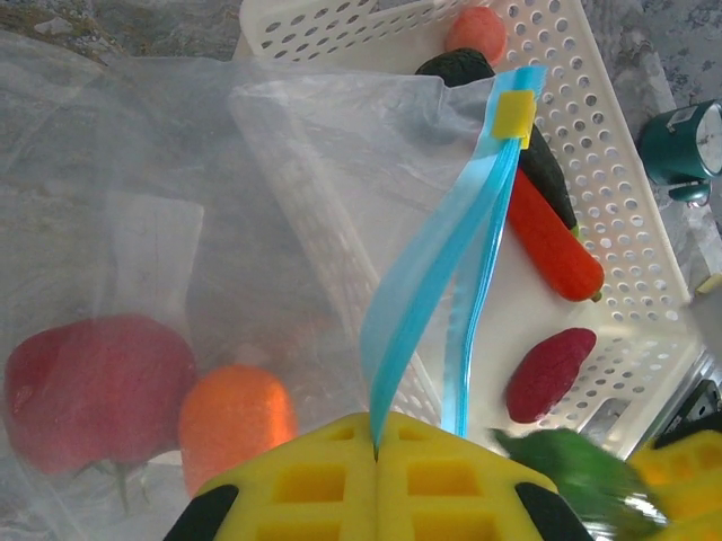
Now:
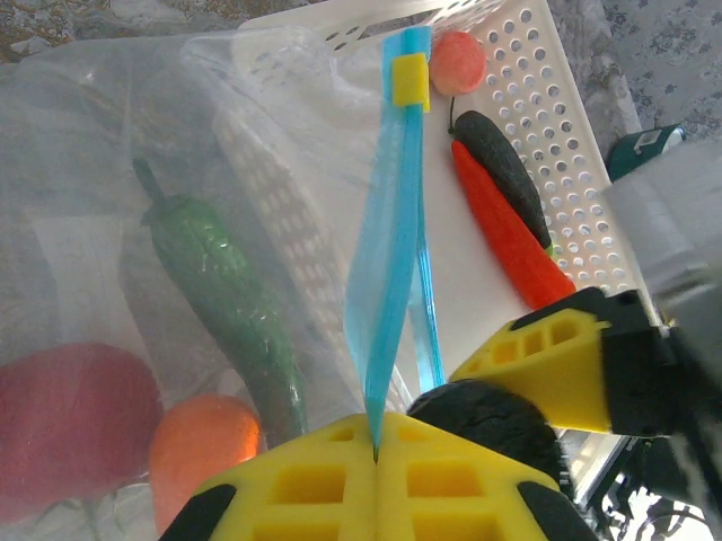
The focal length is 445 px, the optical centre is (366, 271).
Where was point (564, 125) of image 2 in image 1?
[588, 99]
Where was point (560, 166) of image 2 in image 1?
[584, 142]
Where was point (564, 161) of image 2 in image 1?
[589, 137]
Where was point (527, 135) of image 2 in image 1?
[550, 112]
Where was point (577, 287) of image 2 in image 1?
[604, 270]
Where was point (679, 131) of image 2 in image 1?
[717, 107]
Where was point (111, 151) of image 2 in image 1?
[129, 128]
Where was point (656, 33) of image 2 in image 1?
[691, 7]
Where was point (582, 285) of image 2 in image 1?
[610, 268]
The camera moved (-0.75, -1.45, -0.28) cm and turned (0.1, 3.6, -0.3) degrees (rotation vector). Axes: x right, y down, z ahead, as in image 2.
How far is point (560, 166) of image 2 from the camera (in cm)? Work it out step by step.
Match in image 1: (584, 142)
Lens distortion: small
With the camera's turn undone = (584, 142) rotated by (-0.1, -3.6, 0.3) degrees = (551, 147)
Parallax in y = 147 - 166 = -19 px
Pixels from centre = 147 - 271 = -124 px
Depth = (focal length × move down - pixels from centre × move ahead) / parallax = (445 × (-1.45) - (-124) × (-0.28)) / (-19) = (-645.25 - 34.72) / (-19) = -679.97 / (-19) = 35.8 cm
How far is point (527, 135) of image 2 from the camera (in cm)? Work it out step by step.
Match in image 1: (550, 112)
Lens distortion: small
With the camera's turn undone = (550, 112) rotated by (-0.1, -3.6, 0.3) degrees = (519, 117)
Parallax in y = 117 - 135 = -18 px
Pixels from centre = 117 - 271 = -154 px
Depth = (focal length × move down - pixels from centre × move ahead) / parallax = (445 × (-1.45) - (-154) × (-0.28)) / (-18) = (-645.25 - 43.12) / (-18) = -688.37 / (-18) = 38.2 cm
